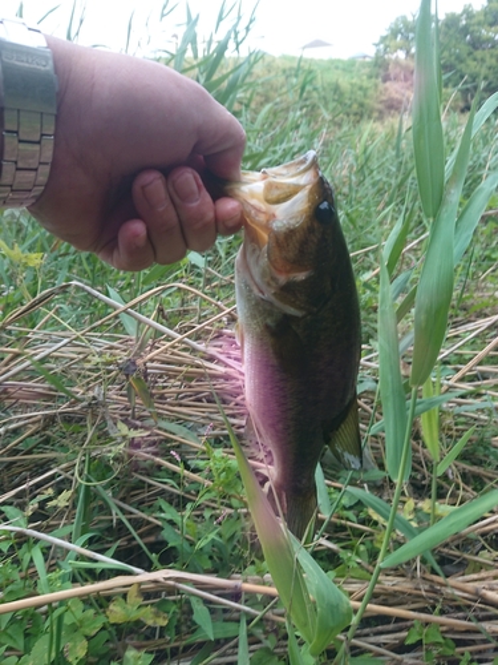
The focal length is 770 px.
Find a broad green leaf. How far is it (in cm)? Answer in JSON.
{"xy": [437, 273], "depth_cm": 36.2}
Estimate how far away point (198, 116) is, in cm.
47.4
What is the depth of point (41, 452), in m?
0.536
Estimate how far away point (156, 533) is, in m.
0.490
